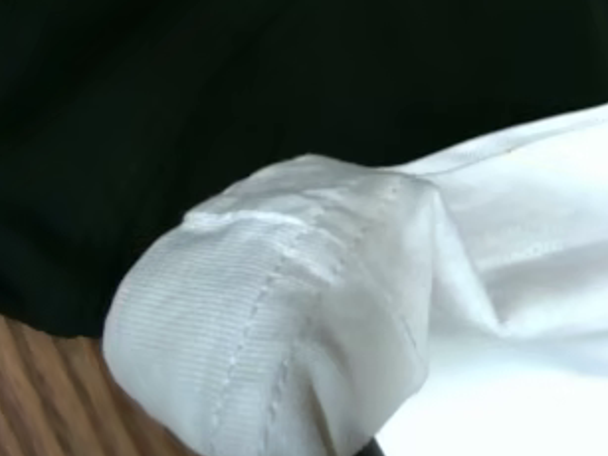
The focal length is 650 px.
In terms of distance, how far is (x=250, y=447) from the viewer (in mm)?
81

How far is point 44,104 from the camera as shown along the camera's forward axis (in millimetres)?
128

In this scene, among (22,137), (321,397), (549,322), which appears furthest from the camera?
(549,322)

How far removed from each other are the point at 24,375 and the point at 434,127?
0.349 ft

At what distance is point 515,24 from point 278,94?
59mm

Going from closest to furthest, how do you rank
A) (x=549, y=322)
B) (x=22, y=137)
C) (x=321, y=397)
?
(x=321, y=397) < (x=22, y=137) < (x=549, y=322)

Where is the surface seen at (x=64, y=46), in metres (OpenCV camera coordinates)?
(-0.047, -0.036, 0.126)

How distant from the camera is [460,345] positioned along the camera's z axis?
16.5cm

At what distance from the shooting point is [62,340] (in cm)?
13.9

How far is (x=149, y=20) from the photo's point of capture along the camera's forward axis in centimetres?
12.9

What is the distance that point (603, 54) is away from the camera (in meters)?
0.156

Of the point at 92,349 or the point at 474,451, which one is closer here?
the point at 92,349

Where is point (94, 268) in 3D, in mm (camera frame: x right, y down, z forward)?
(-43, 8, 134)

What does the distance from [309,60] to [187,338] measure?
0.073m

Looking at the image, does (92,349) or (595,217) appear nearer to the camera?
(92,349)

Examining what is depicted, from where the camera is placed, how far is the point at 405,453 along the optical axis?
165mm

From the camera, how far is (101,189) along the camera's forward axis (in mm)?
134

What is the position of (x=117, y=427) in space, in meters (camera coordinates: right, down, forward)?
(-0.041, 0.044, 0.146)

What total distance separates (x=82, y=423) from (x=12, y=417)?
1.4 centimetres

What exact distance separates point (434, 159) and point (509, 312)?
0.144 ft

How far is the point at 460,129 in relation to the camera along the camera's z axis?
0.154m
